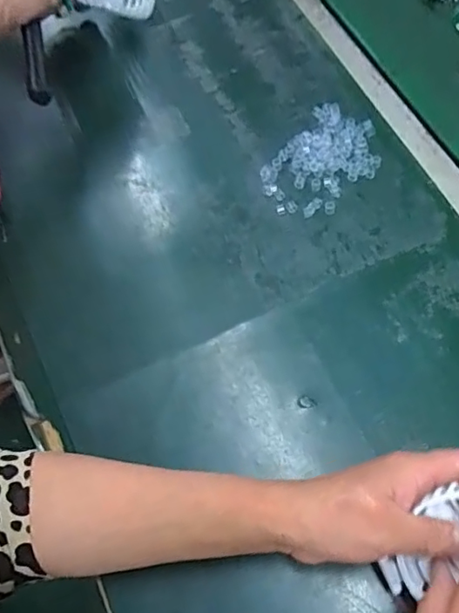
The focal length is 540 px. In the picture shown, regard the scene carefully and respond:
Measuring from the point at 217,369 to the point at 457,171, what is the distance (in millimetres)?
305

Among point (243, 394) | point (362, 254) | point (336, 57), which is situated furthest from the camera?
point (336, 57)

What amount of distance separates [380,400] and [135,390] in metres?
0.20

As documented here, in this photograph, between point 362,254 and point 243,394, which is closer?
point 243,394

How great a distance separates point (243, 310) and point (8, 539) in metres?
0.25

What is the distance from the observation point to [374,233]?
49.5cm

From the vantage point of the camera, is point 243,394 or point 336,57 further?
point 336,57

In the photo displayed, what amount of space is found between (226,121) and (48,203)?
0.19 m

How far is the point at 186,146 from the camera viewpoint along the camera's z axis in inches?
23.03

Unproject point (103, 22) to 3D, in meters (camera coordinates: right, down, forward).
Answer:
(-0.130, -0.304, 0.697)

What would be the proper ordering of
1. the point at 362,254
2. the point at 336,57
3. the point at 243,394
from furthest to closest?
the point at 336,57 → the point at 362,254 → the point at 243,394

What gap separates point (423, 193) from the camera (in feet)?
1.67

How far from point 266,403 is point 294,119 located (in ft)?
1.00

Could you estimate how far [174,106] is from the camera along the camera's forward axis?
61.2cm

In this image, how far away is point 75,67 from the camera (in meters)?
0.77

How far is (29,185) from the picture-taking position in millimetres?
582

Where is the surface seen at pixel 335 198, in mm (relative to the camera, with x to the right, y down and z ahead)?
(105, -95, 523)

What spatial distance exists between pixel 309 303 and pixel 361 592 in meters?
0.24

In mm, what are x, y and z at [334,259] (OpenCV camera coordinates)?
(98, -37, 487)

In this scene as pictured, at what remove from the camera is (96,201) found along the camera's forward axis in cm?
57.5

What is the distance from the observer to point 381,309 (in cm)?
45.3

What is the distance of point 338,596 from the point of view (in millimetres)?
346
